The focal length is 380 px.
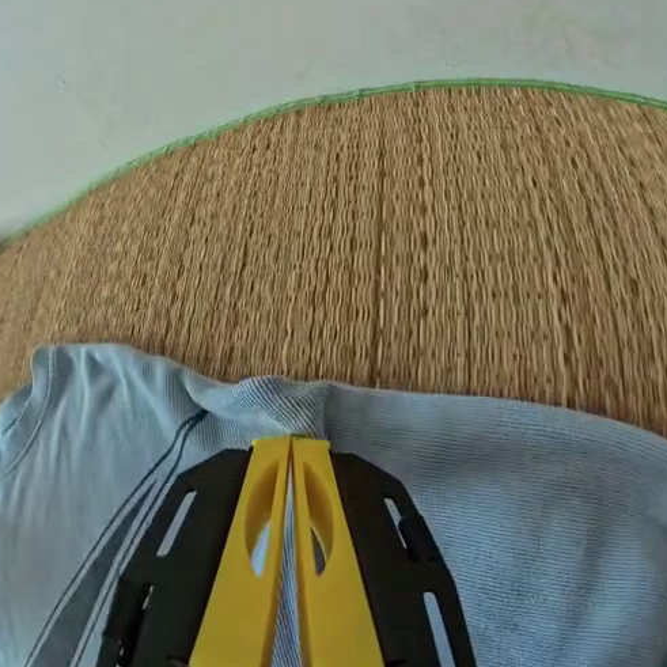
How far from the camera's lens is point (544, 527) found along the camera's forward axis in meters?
0.148

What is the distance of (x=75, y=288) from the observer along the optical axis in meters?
0.362

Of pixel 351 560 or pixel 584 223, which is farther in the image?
pixel 584 223

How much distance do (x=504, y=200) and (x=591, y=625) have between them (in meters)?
0.247

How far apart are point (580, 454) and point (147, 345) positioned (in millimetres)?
300

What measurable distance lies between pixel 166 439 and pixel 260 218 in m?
0.181

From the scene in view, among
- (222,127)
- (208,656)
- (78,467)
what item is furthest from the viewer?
(222,127)

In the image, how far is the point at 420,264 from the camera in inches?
9.42

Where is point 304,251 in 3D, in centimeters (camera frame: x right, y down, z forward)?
(-1.9, -5.7, 27.0)

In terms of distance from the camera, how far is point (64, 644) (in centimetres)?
18.2

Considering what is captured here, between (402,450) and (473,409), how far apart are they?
0.040 m

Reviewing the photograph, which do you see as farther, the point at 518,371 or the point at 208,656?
the point at 518,371

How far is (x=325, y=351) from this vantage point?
233 mm

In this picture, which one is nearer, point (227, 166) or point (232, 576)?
point (232, 576)

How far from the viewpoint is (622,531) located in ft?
0.449

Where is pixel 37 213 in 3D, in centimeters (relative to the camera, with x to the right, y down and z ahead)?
(-44.2, -22.1, 48.8)

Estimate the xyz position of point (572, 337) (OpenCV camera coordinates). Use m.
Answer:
(0.132, -0.006, 0.194)

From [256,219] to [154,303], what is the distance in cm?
10.7

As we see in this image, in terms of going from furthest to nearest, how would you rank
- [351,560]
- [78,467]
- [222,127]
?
[222,127] > [78,467] > [351,560]

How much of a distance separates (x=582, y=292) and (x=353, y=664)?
225mm

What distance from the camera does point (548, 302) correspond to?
8.14 inches

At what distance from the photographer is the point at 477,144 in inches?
10.64

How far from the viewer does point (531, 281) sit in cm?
21.4
